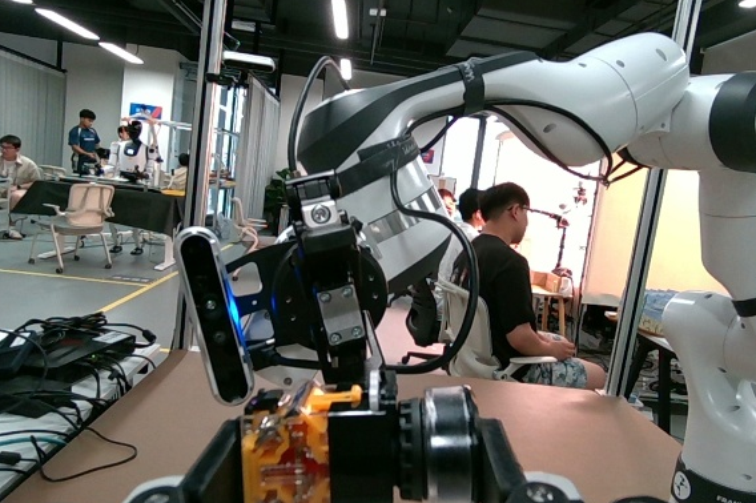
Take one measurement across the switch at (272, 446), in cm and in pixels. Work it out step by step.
Real span ≈ 2.5 cm
Edges: (241, 438), (330, 461)
Span in the image = √((330 − 241)² + (461 − 438)²) = 92 px
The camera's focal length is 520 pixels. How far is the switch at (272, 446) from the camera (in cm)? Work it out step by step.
Distance from the camera = focal length × real span / span in the image = 520 × 2.5 / 92 = 14.1 cm
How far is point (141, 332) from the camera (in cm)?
132.5
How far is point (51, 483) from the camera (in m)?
0.749
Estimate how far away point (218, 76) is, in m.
1.227
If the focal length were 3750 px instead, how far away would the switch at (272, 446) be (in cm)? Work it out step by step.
Distance from the camera = focal length × real span / span in the image = 3750 × 2.5 / 92 = 101.9 cm
